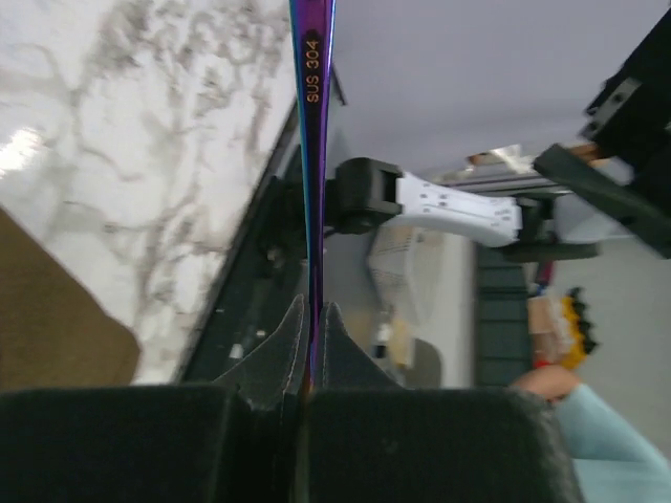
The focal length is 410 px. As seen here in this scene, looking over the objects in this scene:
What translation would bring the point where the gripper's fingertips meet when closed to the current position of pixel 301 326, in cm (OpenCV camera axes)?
(-0.4, 0.0, -3.8)

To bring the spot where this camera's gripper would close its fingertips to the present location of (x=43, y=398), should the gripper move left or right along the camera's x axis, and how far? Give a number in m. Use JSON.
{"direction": "left", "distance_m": 0.018}

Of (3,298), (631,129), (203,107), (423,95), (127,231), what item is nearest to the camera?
(3,298)

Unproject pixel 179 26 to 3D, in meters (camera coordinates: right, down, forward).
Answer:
(-0.148, -0.215, 0.380)

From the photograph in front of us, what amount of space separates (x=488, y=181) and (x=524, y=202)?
0.228 meters

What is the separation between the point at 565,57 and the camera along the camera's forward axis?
0.621 meters

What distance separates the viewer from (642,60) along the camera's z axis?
24.1cm

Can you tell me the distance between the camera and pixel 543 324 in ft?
7.983

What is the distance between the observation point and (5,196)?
0.240 metres

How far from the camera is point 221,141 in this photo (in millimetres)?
436

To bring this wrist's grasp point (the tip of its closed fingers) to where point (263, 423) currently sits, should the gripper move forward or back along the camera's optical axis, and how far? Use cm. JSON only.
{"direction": "back", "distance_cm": 10.3}

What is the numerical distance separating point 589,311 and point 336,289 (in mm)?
2234

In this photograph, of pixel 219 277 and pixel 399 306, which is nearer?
pixel 219 277

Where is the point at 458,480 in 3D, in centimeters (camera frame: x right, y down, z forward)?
(0.9, 1.6, 2.9)

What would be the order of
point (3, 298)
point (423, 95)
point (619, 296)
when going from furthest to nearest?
point (619, 296) → point (423, 95) → point (3, 298)

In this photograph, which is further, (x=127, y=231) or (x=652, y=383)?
(x=652, y=383)

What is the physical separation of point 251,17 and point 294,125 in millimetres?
147

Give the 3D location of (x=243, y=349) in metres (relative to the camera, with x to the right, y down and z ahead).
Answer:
(-0.106, 0.104, 0.460)

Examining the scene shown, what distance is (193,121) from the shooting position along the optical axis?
39.4 cm

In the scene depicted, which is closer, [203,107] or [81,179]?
[81,179]

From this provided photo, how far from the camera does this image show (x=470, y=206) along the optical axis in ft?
1.776

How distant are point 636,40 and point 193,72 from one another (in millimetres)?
620

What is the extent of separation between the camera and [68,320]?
0.802ft

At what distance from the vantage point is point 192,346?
38.6 centimetres

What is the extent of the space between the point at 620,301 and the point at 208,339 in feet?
8.573

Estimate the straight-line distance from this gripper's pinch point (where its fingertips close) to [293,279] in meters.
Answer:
0.427

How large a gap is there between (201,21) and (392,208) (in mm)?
283
